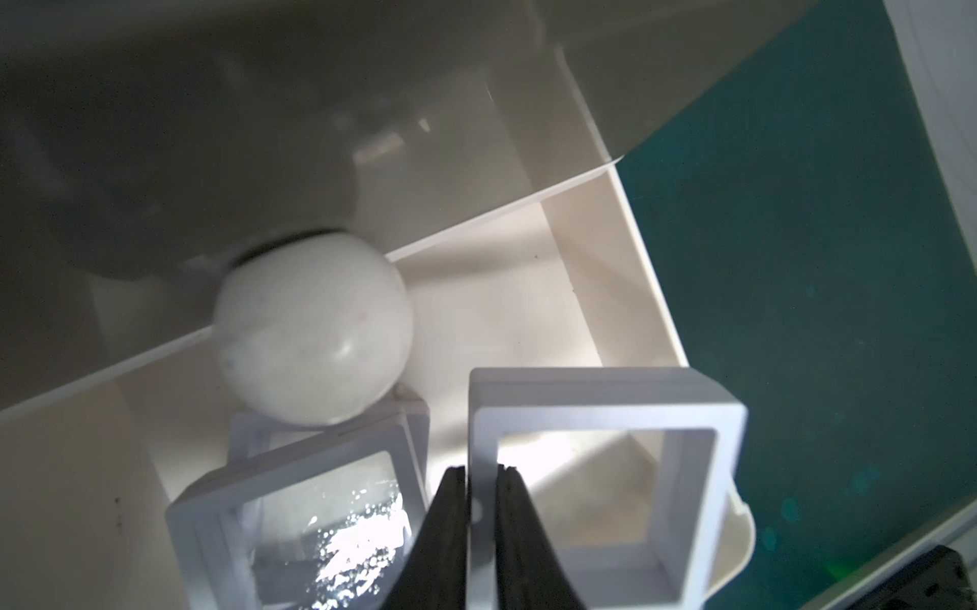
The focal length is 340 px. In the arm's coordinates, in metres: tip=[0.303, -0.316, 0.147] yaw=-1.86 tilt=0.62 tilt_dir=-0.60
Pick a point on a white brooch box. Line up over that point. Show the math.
White brooch box: at (607, 390)
Where the gripper would land: (484, 489)
Gap right in the image ~ 0.030 m
Gap up in the image ~ 0.027 m
Image right, in the arm's axes = (cos(yaw), sin(yaw)) = (cos(-1.86), sin(-1.86)) = (-0.285, -0.958)
Image up, in the arm's axes = (-sin(yaw), cos(yaw)) = (0.958, -0.285)
Move = gap right * image right + gap up * image up = 0.030 * (-0.285, -0.958) + 0.027 * (0.958, -0.285) = (0.017, -0.036) m
Target = tip + move = (0.303, -0.316) + (0.017, -0.036) = (0.320, -0.352) m
Distance to move = sqrt(0.017**2 + (-0.036)**2) = 0.040 m
Lined up to begin with (within 0.02 m)? 0.040 >= 0.02, so no
